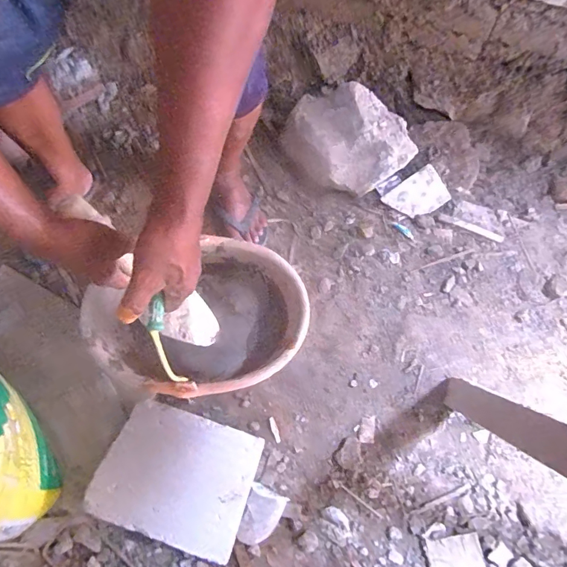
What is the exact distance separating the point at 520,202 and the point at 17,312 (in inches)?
47.51

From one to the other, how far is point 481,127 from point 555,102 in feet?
0.56

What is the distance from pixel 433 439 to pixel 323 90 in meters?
0.87

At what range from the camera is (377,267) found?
3.314ft

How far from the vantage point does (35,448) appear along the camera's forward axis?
2.404 ft

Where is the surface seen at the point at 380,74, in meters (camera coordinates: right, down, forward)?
(0.241, -0.522, 1.064)

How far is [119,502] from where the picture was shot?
70.4cm

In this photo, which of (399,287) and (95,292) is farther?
(399,287)

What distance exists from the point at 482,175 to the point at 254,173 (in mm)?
575

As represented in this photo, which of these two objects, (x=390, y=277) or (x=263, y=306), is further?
(x=390, y=277)

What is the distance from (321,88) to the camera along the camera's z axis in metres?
1.09

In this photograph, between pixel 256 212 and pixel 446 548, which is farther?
pixel 256 212

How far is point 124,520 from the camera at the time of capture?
689 millimetres

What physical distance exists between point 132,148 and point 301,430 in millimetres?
832

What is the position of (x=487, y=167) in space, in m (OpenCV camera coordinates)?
(0.509, -0.290, 1.070)

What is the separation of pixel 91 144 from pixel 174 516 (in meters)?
0.92

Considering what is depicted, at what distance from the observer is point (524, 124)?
1.04 metres

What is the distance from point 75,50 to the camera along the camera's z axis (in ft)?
3.73

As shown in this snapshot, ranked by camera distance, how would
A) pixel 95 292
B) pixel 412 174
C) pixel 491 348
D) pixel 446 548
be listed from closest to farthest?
pixel 95 292 → pixel 446 548 → pixel 491 348 → pixel 412 174

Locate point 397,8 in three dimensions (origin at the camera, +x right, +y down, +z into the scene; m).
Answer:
(0.259, -0.628, 0.974)

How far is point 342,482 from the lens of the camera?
0.84 m

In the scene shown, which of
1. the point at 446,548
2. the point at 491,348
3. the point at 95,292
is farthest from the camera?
the point at 491,348

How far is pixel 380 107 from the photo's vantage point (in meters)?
0.99
